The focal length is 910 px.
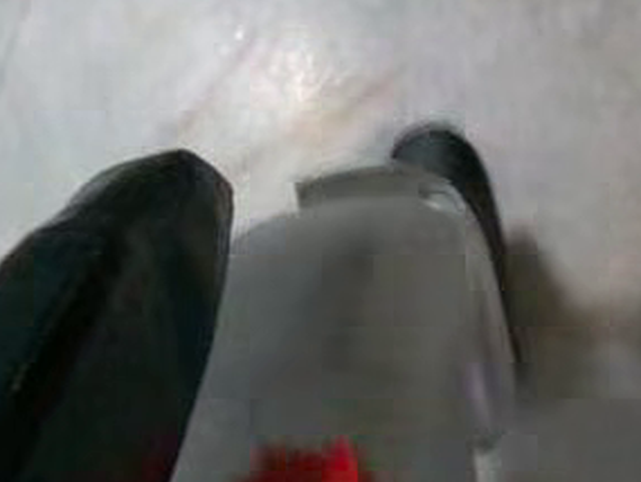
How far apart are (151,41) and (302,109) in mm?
110

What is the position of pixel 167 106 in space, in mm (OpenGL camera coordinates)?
(-100, 91, -625)

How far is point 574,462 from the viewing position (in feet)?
2.037

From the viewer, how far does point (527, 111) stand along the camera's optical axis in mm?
597

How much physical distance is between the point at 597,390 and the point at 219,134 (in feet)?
1.014

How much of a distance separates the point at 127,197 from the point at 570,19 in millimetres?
554

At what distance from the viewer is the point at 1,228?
64.4cm

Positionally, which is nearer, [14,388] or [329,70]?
[14,388]

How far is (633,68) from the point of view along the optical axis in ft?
1.922

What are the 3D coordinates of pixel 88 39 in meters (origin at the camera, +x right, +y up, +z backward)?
(-0.152, 0.135, -0.626)

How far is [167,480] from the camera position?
8.6 centimetres

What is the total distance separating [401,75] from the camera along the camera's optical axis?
605mm

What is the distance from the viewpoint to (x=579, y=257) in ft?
1.980

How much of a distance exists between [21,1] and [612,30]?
397 mm

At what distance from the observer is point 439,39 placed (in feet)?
1.967

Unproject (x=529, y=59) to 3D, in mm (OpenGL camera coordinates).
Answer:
(141, 122, -593)

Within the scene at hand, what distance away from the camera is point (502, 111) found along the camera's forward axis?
59.9 cm

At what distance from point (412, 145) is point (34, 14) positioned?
0.266 meters
